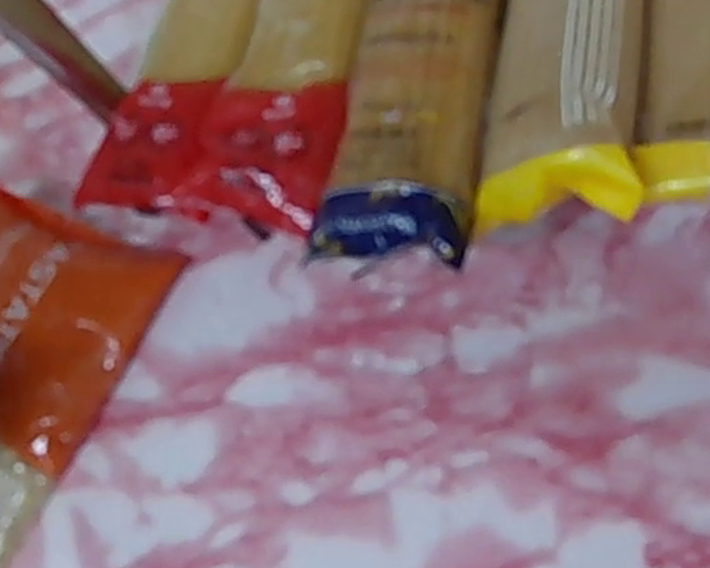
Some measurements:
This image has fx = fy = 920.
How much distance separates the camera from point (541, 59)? Roughly 387 millimetres.
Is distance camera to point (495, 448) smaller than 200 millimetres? No.
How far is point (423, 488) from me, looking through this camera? Roughly 431 millimetres.
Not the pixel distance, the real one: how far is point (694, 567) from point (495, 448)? Roughly 115 millimetres.
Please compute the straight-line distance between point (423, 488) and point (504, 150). Roughly 163 millimetres.
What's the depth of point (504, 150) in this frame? Roughly 386 millimetres.
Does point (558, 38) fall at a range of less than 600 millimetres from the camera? Yes.
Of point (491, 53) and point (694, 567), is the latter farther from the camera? No.
